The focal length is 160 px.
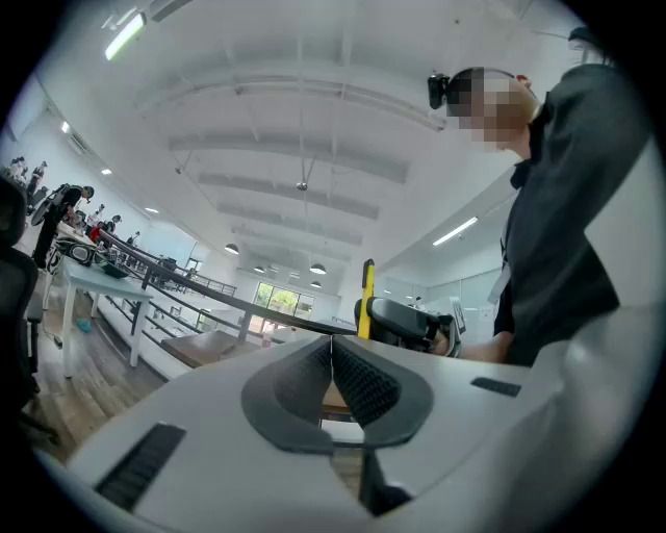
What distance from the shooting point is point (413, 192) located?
7.399 feet

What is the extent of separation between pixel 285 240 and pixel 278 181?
3073mm

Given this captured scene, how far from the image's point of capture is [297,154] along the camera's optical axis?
2640 mm

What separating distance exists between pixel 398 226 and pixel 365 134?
1.670 m

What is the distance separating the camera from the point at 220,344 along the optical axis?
0.830 meters

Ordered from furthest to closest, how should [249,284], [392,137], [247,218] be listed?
[249,284] > [247,218] > [392,137]

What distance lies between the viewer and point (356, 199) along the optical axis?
3871 mm

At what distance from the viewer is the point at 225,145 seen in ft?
8.255

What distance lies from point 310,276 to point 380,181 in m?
5.393

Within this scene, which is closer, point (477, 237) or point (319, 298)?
point (477, 237)

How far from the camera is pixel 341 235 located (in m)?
5.579

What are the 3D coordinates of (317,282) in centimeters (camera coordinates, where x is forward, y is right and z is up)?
(726.2, -65.3, -97.1)

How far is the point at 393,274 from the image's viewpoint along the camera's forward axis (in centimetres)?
440.5

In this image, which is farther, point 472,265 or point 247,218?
point 247,218

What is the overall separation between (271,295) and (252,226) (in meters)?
3.268

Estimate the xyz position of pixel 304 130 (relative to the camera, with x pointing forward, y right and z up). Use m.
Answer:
(2.317, -0.492, 2.356)

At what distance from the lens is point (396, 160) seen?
8.110 feet

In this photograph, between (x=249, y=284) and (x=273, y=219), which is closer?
(x=273, y=219)

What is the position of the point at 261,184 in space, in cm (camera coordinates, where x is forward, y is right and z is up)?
(398.4, -198.6, 218.8)

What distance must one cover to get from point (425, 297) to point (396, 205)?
10.031 feet

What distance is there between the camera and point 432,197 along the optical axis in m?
1.675

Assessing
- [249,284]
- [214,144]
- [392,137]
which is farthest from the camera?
[249,284]

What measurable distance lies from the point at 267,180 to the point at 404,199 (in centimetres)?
344.3
